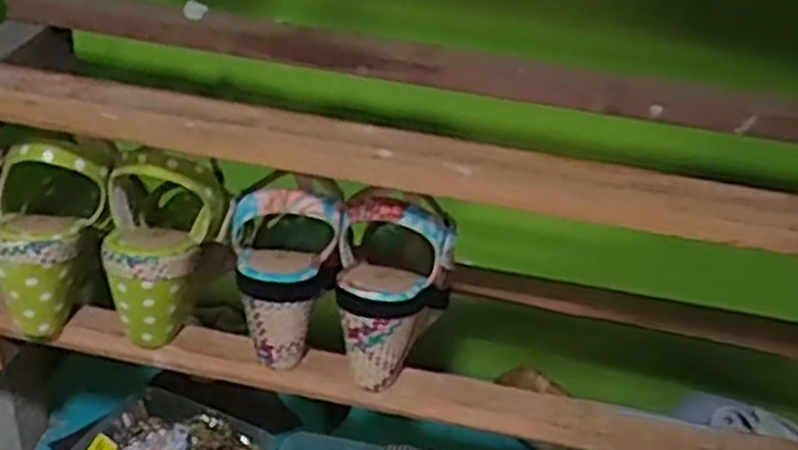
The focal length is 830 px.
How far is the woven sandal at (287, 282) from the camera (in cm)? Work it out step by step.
Endpoints: (292, 172), (265, 366)
Physical size ≈ 14.0 cm
Size in pixels = √((292 - 265)² + (366 - 172)²) = 196 px
Distance from the camera = focal length × physical size / size in pixels = 830 × 14.0 / 196 = 59.3 cm
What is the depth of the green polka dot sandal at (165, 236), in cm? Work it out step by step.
Endpoints: (155, 148), (155, 349)
Physical size ≈ 14.5 cm
Size in pixels = 349 - 148 = 201 px
Distance from the camera = focal length × physical size / size in pixels = 830 × 14.5 / 201 = 59.9 cm
